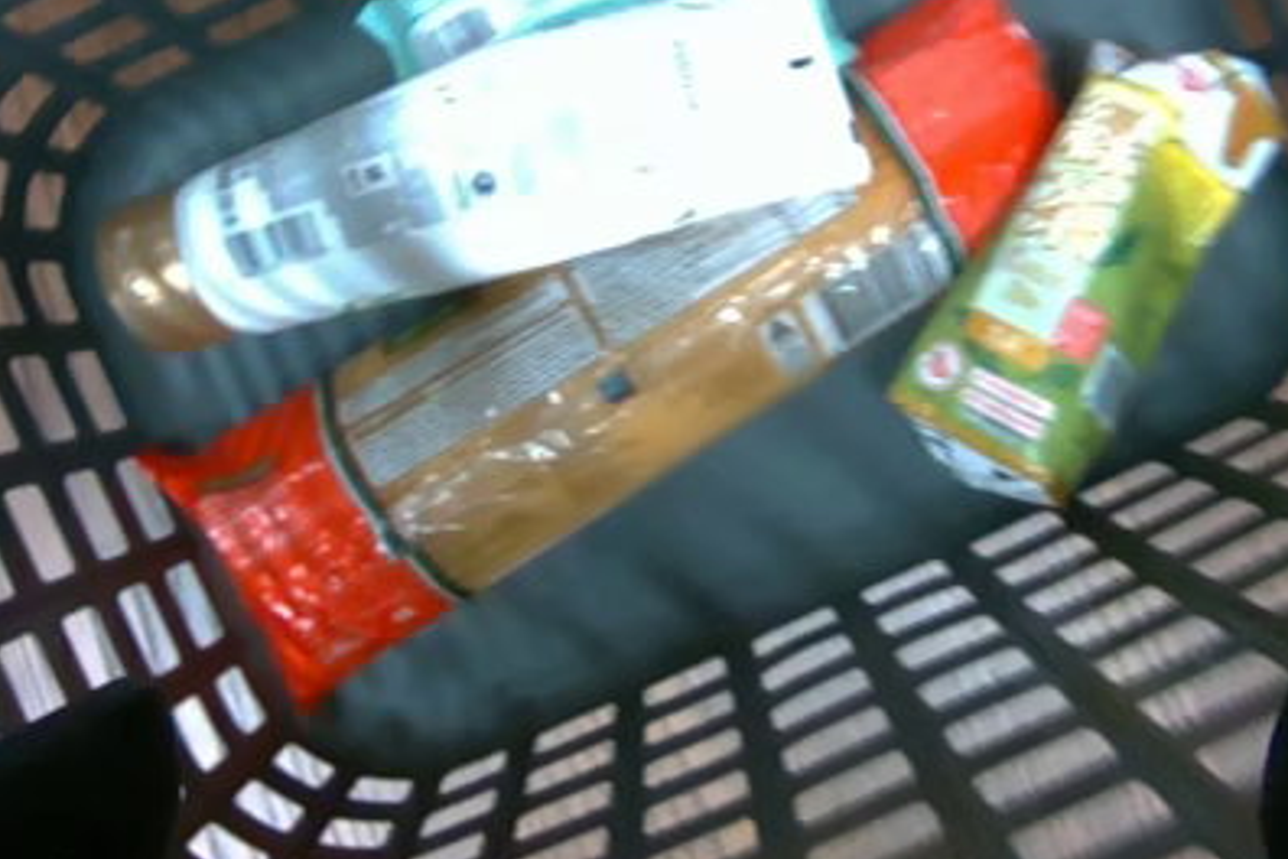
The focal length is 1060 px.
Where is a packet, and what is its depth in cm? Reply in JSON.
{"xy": [1042, 336], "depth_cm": 28.9}
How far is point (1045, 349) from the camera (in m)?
0.29
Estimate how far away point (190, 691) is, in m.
0.30
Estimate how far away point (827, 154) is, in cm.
28.6
